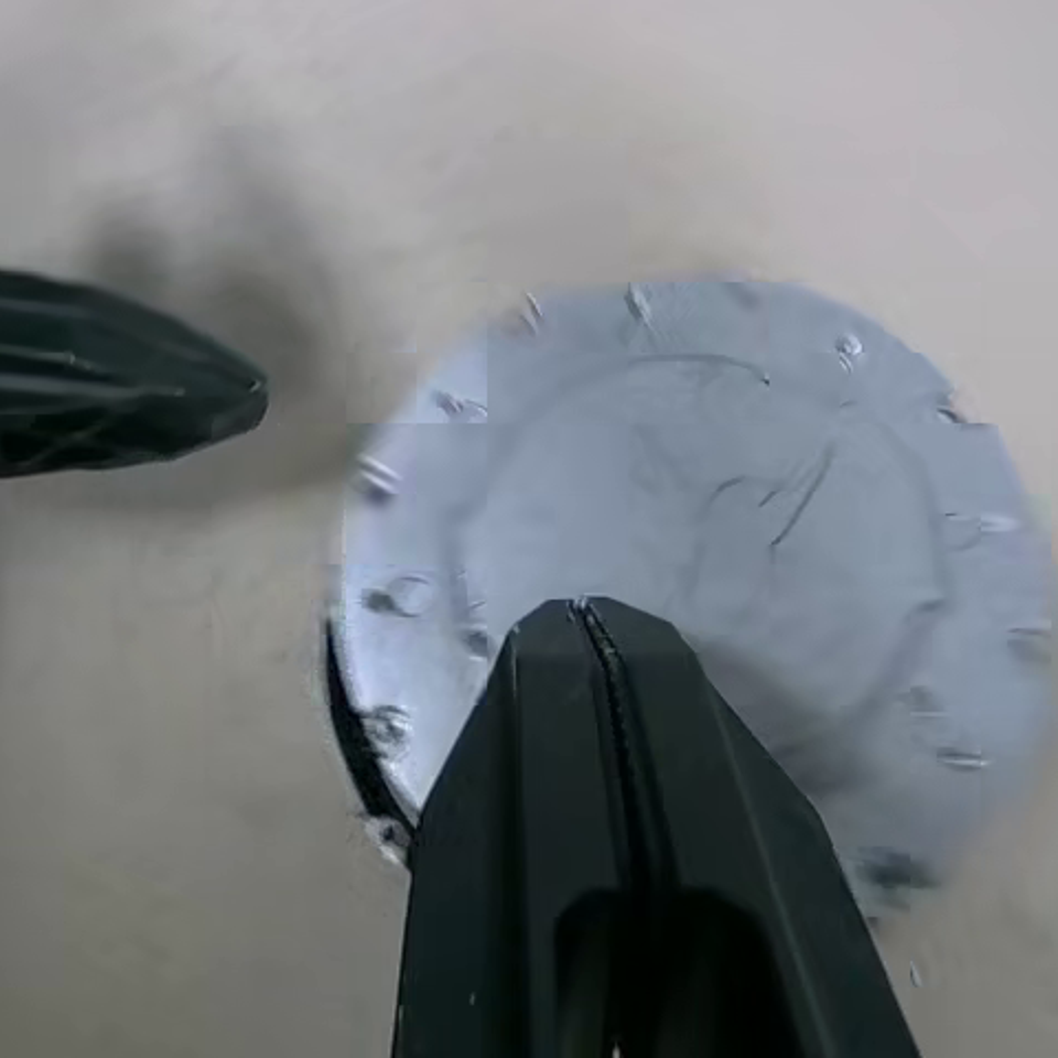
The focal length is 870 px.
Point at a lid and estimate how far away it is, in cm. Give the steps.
Position in the image: (750, 552)
Edge pixels: (343, 539), (1051, 634)
Apparent size = √((1051 − 343)² + (634 − 539)²) = 714 px
Physical size ≈ 8.6 cm
Depth = focal length × physical size ÷ apparent size = 870 × 8.6 ÷ 714 = 10.5 cm
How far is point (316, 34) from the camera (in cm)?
23.2
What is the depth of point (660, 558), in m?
0.11
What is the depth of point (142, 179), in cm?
21.1
